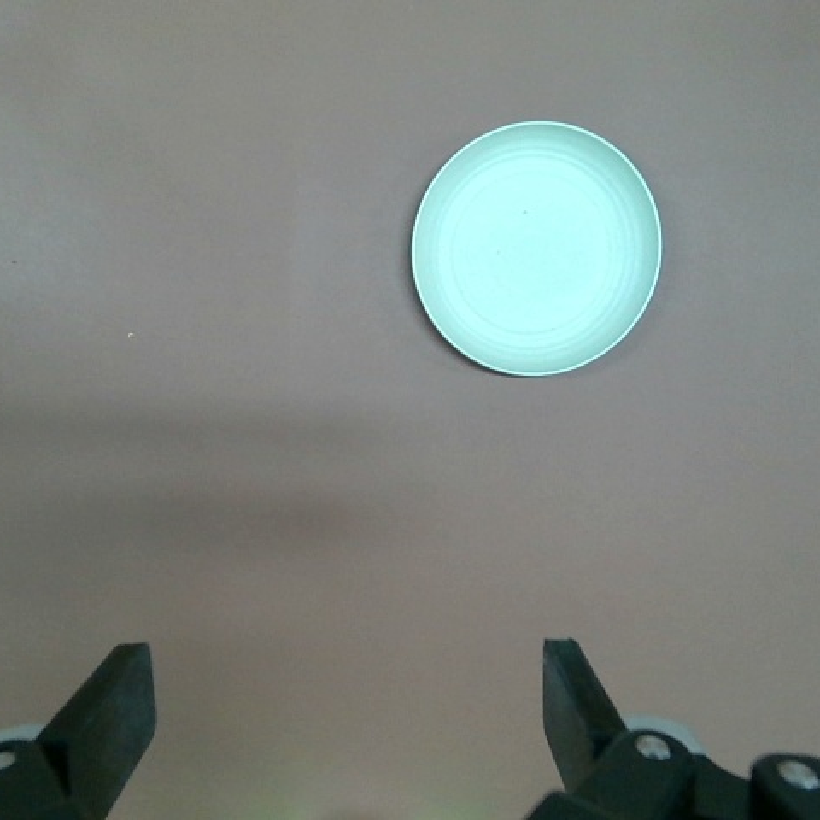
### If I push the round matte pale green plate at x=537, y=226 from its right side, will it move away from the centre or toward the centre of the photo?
toward the centre

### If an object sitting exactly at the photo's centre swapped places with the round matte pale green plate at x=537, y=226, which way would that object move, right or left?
right

